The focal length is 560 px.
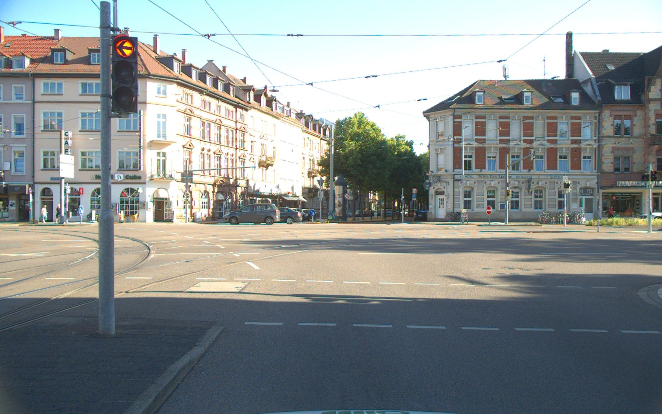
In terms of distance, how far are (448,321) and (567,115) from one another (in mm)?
56635

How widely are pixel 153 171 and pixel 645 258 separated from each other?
164 feet

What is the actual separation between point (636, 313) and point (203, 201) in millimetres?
60822

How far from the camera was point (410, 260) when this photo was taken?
1474 cm

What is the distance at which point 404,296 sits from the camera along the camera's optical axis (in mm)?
9171

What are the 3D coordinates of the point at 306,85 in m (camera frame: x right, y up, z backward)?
(-1.08, 4.01, -19.75)

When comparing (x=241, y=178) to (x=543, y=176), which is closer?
(x=543, y=176)

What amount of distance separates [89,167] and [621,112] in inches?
2187

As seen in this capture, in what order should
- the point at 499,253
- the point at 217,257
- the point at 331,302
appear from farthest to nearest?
1. the point at 499,253
2. the point at 217,257
3. the point at 331,302

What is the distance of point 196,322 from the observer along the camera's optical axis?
6.93 m

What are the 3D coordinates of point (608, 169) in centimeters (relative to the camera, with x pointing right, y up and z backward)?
(2847, 344, -5817)

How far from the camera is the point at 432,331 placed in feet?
22.3

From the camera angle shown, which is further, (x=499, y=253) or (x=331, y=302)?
(x=499, y=253)

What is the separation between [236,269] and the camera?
40.0 ft

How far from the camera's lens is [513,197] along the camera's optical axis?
5835 cm

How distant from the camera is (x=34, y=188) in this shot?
56567 millimetres

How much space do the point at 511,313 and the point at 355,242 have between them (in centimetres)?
1313

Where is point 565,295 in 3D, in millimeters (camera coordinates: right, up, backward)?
(4015, -1524, -9737)

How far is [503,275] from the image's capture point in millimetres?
12090

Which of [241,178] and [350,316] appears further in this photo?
[241,178]

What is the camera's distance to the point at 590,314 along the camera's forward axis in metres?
8.09

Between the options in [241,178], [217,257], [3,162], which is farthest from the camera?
[241,178]

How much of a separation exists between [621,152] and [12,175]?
62.9 m
